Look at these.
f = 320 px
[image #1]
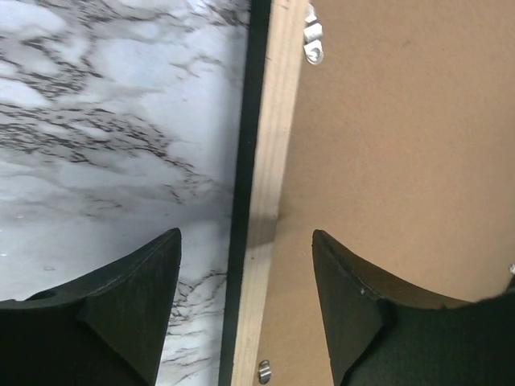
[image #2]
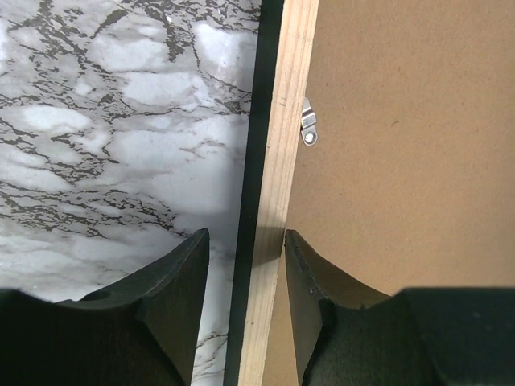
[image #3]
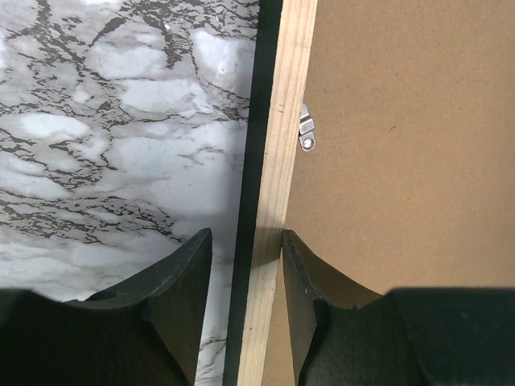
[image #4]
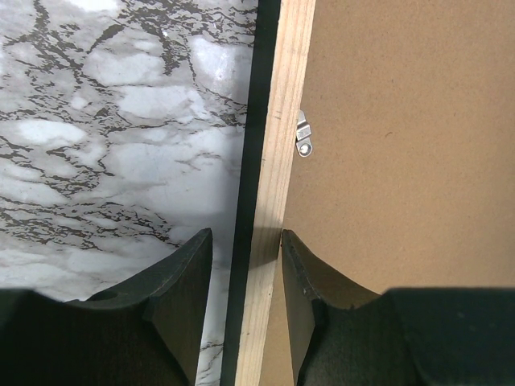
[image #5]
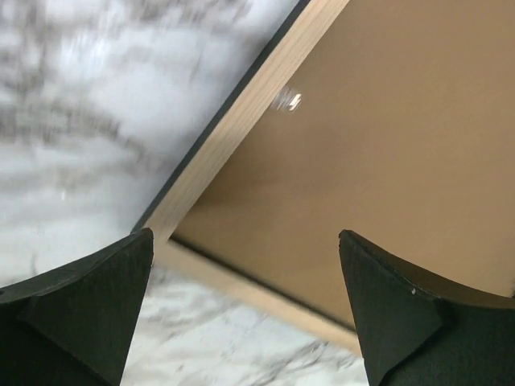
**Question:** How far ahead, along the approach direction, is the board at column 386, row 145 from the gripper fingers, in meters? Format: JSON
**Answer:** {"result_m": 0.071}

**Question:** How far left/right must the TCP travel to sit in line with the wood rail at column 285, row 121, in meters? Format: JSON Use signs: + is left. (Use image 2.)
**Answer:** {"left_m": -0.017}

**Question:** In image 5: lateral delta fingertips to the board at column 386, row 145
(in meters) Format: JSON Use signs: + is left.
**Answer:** {"left_m": -0.087}

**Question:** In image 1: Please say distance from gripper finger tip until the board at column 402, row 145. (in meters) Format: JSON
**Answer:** {"result_m": 0.105}

